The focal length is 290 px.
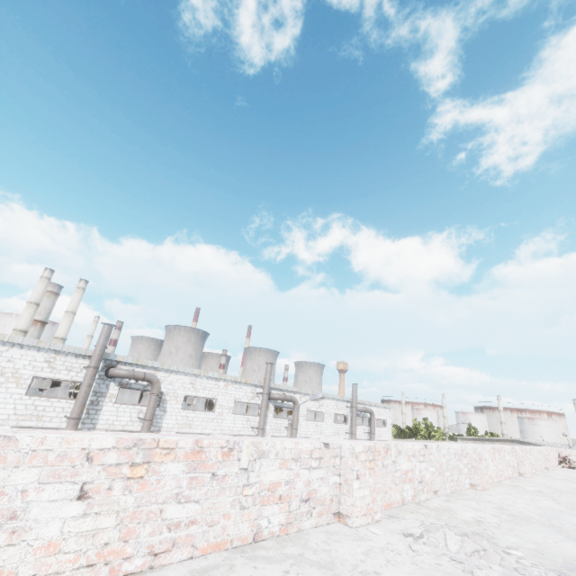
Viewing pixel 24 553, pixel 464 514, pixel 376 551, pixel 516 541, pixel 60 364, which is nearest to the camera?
pixel 24 553

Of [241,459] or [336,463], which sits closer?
[241,459]

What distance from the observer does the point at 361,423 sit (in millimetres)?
43062

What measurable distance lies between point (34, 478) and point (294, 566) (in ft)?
6.34

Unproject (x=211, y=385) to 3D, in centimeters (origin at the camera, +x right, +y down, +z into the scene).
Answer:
(-611, 785, 2316)

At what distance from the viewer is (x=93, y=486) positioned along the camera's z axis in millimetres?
1855

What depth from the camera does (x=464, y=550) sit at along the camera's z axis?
278 centimetres

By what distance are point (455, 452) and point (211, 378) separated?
20269 mm

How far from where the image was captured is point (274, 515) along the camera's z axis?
2713 mm

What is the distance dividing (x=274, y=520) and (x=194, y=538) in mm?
810

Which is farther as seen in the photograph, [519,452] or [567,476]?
[567,476]

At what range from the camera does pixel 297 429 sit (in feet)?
87.5

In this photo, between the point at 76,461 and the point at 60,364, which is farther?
the point at 60,364

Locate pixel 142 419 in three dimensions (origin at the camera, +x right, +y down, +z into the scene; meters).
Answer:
(-9.34, 8.48, 18.52)

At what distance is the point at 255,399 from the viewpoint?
1012 inches

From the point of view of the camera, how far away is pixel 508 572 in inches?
99.9

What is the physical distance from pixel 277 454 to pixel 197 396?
852 inches

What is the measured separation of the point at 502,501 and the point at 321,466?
4388mm

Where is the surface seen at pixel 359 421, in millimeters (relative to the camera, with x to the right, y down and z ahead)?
(10776, 20129, 43375)

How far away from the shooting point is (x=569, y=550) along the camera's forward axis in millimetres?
3236

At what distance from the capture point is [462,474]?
19.2ft

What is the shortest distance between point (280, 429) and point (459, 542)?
2646cm

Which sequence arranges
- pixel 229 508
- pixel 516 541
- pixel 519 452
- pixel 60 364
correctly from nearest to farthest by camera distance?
pixel 229 508
pixel 516 541
pixel 519 452
pixel 60 364
